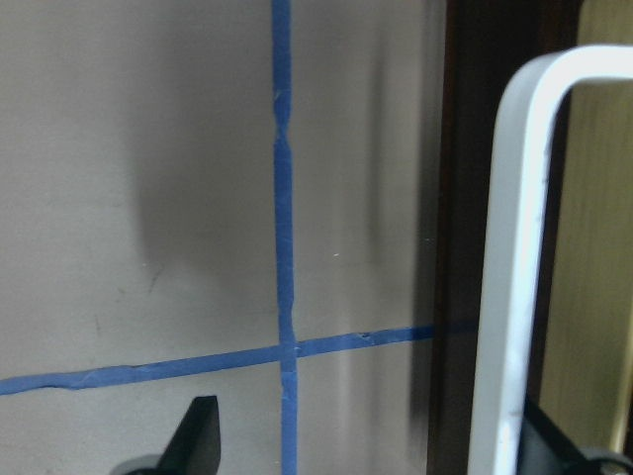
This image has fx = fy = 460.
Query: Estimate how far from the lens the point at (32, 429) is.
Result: Roughly 241 mm.
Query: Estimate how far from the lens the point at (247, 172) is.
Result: Roughly 247 mm.
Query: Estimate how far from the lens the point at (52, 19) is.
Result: Roughly 207 mm.
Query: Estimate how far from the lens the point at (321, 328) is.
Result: Roughly 278 mm.
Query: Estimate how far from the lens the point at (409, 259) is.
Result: Roughly 286 mm.
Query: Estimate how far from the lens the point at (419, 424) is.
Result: Roughly 315 mm.
